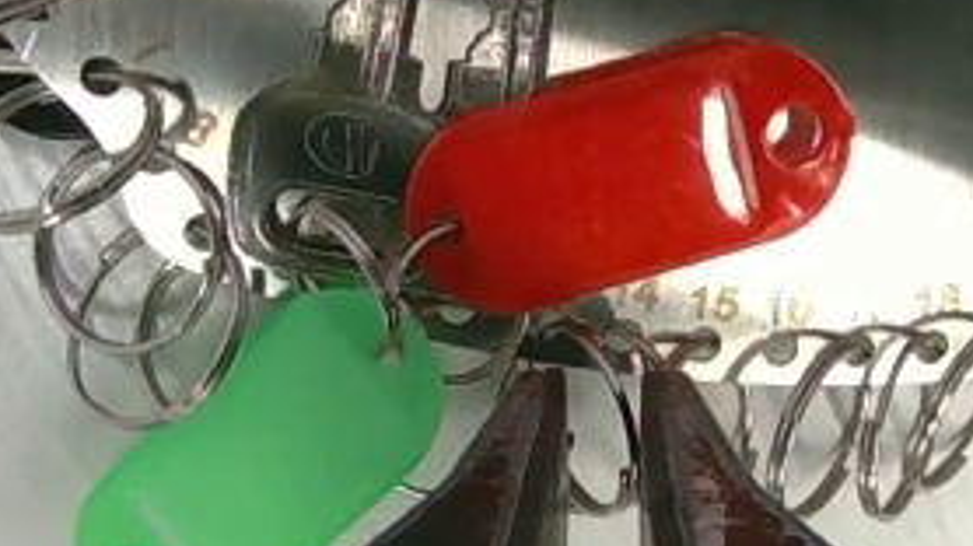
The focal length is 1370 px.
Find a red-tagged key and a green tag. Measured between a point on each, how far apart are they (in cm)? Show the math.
Red-tagged key: pixel (680, 155), depth ≈ 14.0 cm
Green tag: pixel (229, 498), depth ≈ 14.2 cm
Difference in the image plane ≈ 5.9 cm
Depth difference = 14.2 - 14.0 = 0.2 cm
Total distance = √(difference in the image plane² + depth difference²) = √(5.9² + 0.2²) = 5.9 cm
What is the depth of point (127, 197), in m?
0.147
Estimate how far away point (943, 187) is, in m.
0.165
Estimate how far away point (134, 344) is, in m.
0.152
